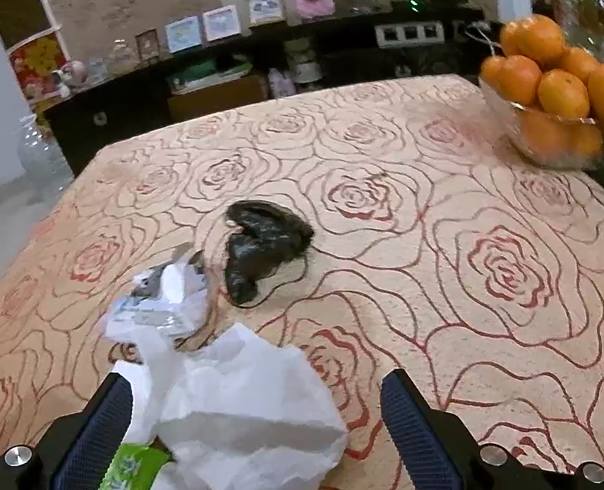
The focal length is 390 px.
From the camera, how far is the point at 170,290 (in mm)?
232

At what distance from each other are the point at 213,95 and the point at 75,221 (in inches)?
41.87

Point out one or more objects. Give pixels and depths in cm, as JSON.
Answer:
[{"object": "long dark sideboard", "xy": [133, 101], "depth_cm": 129.7}, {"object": "white paper", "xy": [253, 432], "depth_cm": 15.6}]

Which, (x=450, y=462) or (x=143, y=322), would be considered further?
(x=143, y=322)

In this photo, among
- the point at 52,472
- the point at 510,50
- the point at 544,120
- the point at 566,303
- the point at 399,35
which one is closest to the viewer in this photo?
the point at 52,472

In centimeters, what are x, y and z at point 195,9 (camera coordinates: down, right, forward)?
(-106.3, -43.5, 146.1)

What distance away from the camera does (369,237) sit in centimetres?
29.4

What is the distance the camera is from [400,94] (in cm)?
54.0

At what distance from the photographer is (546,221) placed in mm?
268

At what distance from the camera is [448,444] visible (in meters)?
0.076

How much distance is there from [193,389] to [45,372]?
158 mm

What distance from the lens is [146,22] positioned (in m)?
1.474

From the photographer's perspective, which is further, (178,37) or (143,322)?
(178,37)

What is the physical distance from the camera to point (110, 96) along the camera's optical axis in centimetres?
126.3

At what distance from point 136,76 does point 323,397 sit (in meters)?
1.407

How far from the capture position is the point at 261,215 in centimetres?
26.9

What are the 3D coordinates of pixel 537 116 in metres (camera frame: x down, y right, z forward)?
(-0.118, 0.212, 0.290)

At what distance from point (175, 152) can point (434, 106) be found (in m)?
0.364
